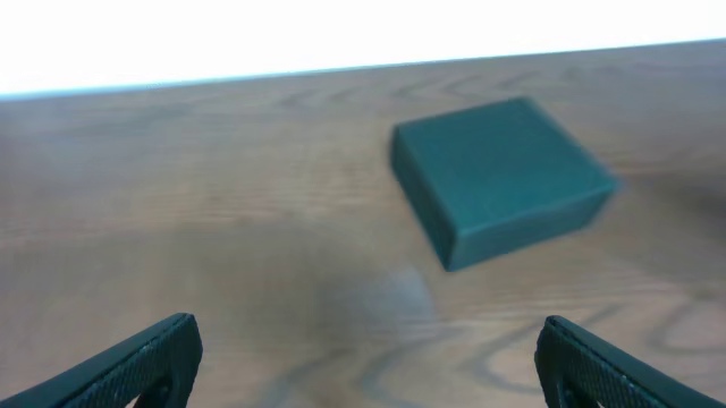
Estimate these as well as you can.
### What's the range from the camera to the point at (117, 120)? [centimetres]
roughly 60.8 centimetres

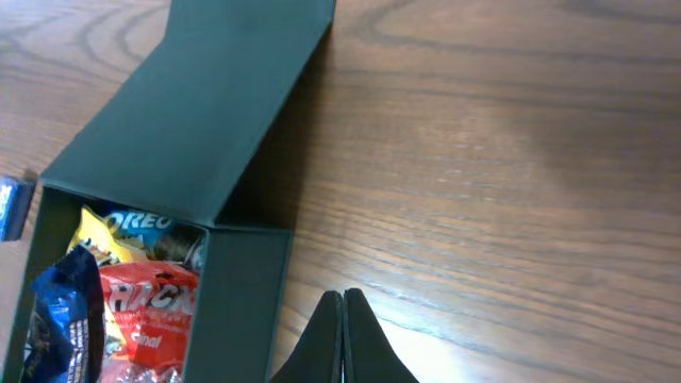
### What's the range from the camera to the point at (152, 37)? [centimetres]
roughly 36.9 centimetres

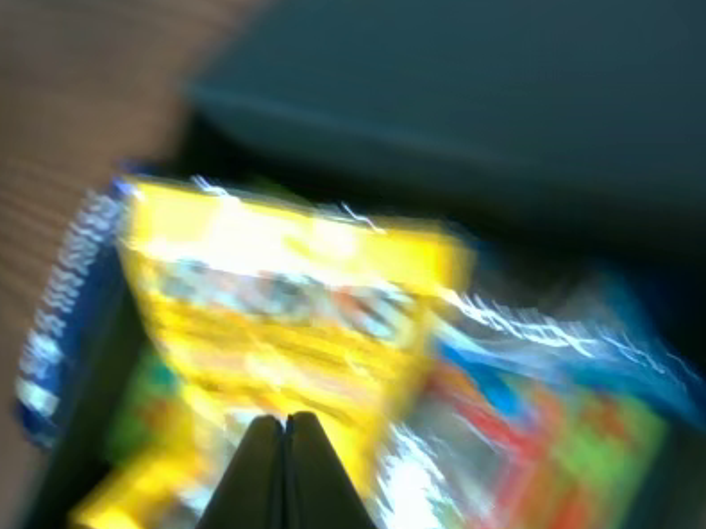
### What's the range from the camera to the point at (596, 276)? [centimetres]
roughly 21.2 centimetres

